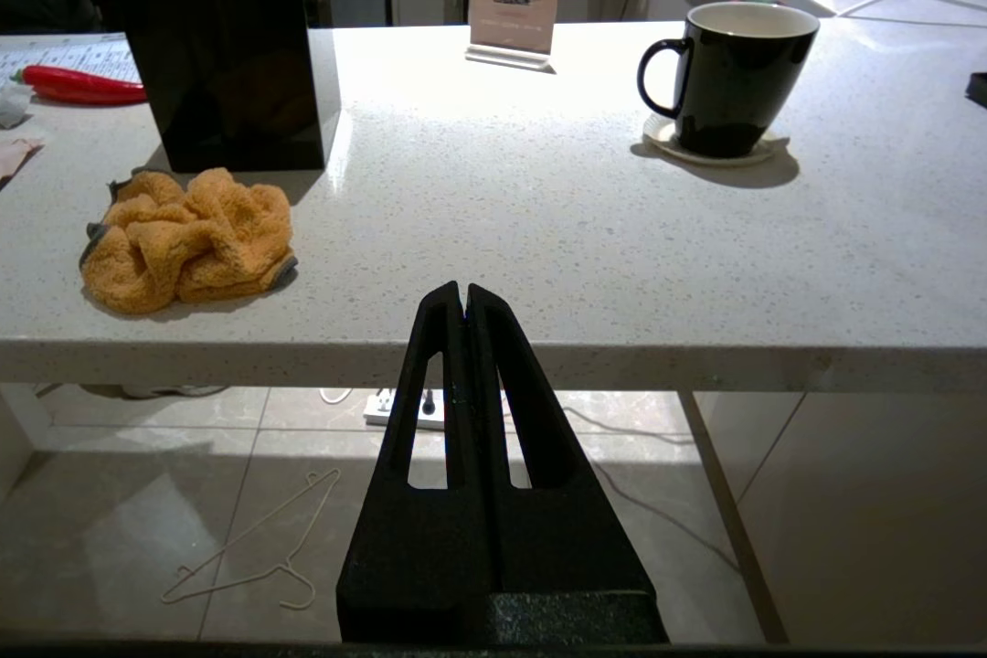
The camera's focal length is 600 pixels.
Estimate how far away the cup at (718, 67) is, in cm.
46.3
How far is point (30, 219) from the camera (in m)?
0.450
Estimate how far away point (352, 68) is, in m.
0.683
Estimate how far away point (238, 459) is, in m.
1.390
